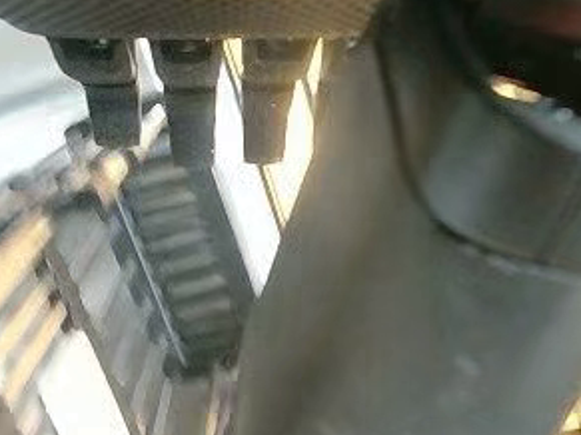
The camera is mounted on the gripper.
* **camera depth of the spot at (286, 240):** 65 mm
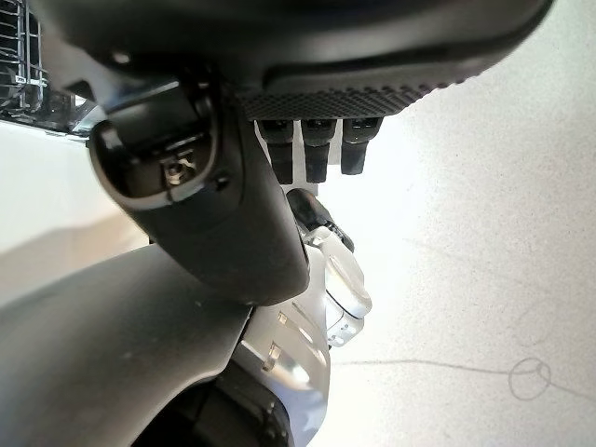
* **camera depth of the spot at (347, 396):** 673 mm
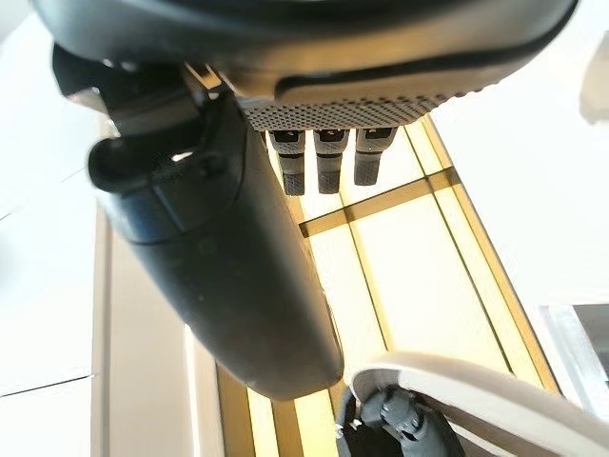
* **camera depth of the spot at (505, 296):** 688 mm
